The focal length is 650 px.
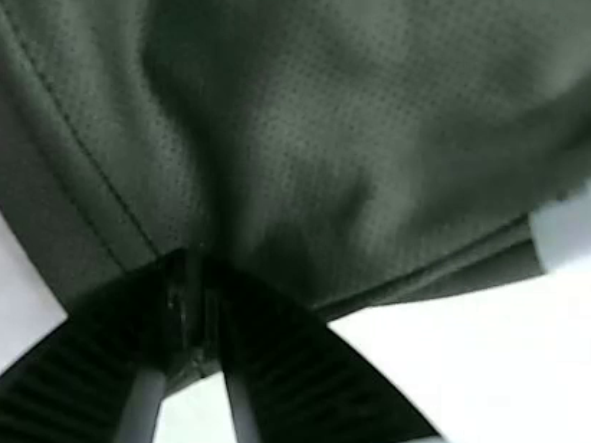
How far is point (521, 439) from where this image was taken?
0.605 ft

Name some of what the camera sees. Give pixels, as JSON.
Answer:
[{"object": "dark shirt", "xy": [350, 48]}]

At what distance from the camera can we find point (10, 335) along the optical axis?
0.459ft

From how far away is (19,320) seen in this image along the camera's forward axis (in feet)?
0.46

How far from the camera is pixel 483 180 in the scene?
12.7 centimetres

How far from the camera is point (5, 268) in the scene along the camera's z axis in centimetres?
13.4
